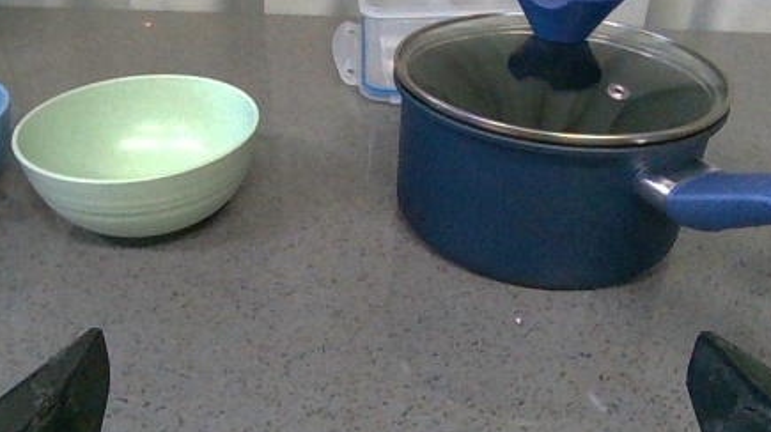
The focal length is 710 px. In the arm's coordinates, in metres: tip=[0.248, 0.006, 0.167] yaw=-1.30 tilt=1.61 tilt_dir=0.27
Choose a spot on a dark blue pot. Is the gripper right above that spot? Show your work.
Dark blue pot: pixel (557, 183)
Spot straight below the gripper: below the picture
Error right in the picture ≈ 0.091 m
Error up in the picture ≈ 0.203 m
Picture right, in the arm's axes = (cos(yaw), sin(yaw)) = (cos(-1.30), sin(-1.30)) = (0.267, -0.964)
Picture up, in the arm's axes = (-sin(yaw), cos(yaw)) = (0.964, 0.267)
Move = error right × picture right + error up × picture up = 0.091 × (0.267, -0.964) + 0.203 × (0.964, 0.267) = (0.220, -0.034) m
Target = tip + move = (0.248, 0.006) + (0.220, -0.034) = (0.468, -0.028) m
Distance to move = √(0.220² + (-0.034)²) = 0.223 m
Lined up (within 0.02 m)? 0.223 ≥ 0.02, so no
